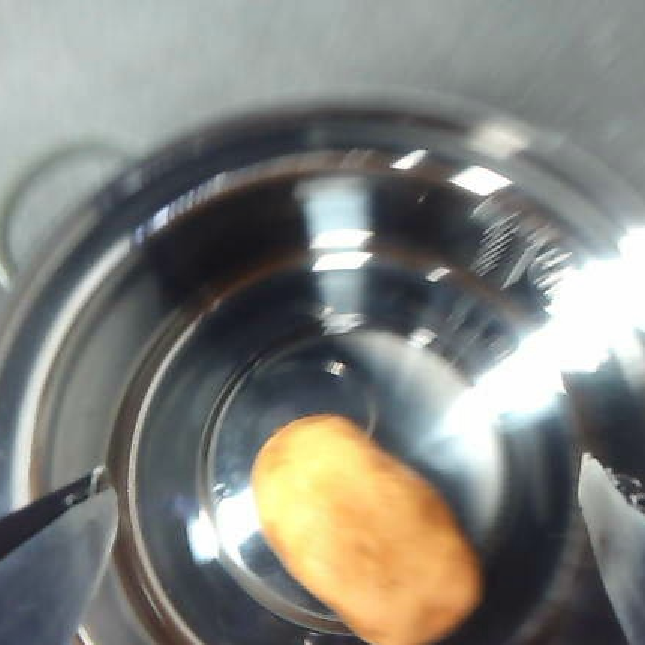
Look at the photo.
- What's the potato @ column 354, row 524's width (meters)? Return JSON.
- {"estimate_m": 0.053}
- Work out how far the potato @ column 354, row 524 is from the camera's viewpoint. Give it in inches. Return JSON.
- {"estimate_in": 8.8}
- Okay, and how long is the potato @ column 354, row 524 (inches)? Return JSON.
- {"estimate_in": 3.6}
